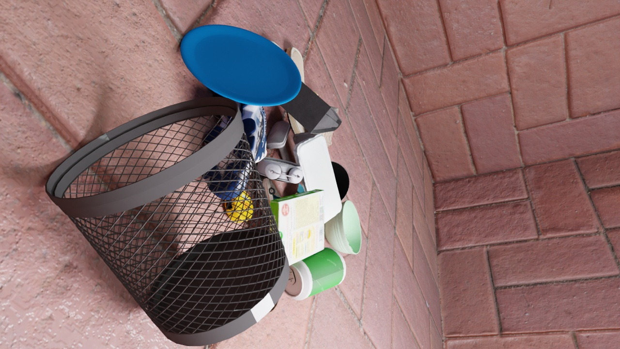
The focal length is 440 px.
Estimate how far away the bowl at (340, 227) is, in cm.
123.6
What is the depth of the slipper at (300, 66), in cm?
119.9
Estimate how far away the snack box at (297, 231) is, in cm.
89.7
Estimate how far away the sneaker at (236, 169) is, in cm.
82.6
